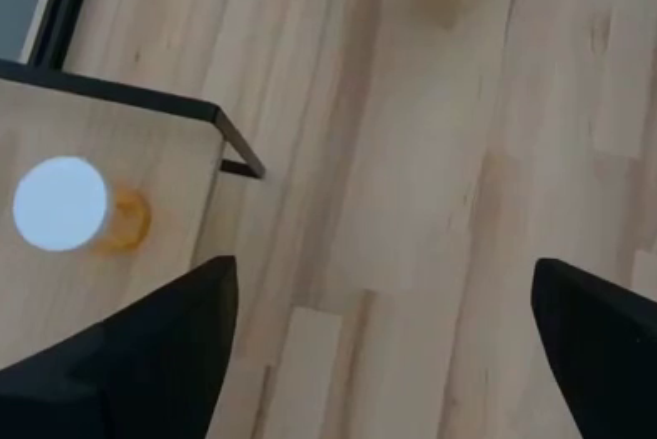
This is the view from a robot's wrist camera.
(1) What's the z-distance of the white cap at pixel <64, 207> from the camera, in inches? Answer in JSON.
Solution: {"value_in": 9.7}
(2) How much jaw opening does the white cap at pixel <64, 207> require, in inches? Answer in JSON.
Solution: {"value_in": 1.8}
